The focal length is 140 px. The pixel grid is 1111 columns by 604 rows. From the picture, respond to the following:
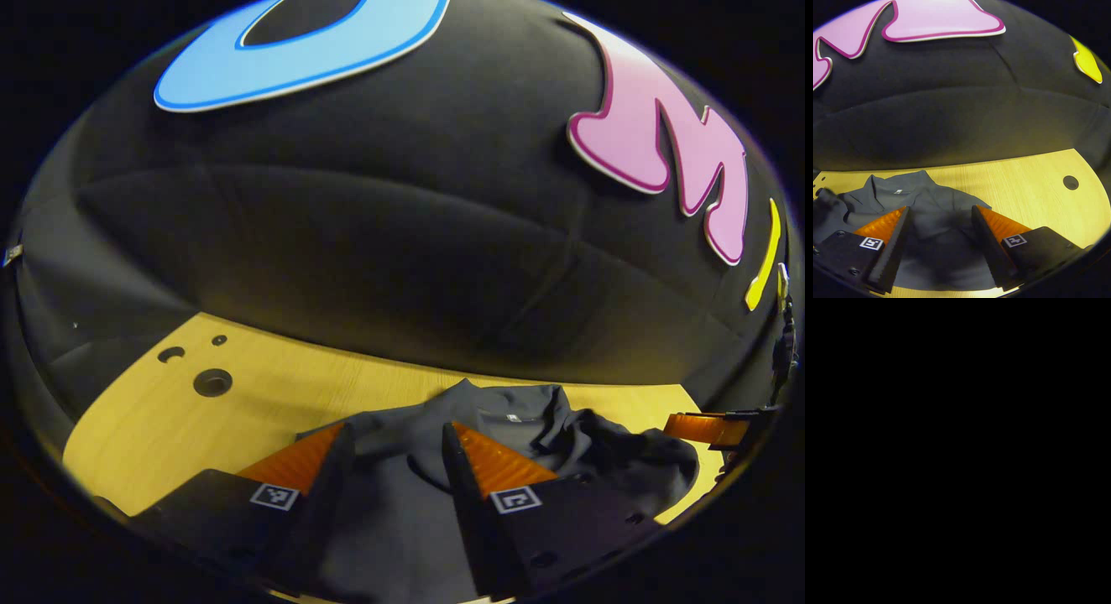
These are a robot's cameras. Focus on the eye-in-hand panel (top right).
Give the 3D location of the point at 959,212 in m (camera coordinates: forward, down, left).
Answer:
(0.238, 0.142, 0.000)

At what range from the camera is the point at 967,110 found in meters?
0.211

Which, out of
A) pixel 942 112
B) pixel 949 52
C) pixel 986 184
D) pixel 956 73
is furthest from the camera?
pixel 986 184

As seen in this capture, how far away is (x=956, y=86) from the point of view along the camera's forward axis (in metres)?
0.171

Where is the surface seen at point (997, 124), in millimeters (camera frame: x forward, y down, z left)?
(247, -52, -69)

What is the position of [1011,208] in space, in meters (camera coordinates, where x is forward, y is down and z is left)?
(0.249, 0.142, -0.115)

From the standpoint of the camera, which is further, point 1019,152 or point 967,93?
point 1019,152

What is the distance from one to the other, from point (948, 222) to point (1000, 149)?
22.2cm

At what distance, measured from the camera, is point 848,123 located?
0.179m

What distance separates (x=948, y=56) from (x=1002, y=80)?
3.44 inches

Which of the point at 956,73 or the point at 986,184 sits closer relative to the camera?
the point at 956,73

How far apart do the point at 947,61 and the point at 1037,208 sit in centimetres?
34.7

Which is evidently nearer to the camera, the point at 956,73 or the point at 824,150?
the point at 956,73

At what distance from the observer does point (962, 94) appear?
0.605 feet

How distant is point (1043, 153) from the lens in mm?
372

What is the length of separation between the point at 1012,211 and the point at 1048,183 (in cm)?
13.8

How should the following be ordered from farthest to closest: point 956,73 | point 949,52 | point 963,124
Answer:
point 963,124
point 956,73
point 949,52

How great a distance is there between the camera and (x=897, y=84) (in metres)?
0.150

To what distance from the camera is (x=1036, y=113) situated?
0.233 meters

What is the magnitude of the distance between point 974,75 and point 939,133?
136 millimetres

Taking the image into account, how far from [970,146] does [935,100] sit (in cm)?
14.6

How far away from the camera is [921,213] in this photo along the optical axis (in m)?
0.244

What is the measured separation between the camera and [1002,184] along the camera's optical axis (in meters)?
0.310
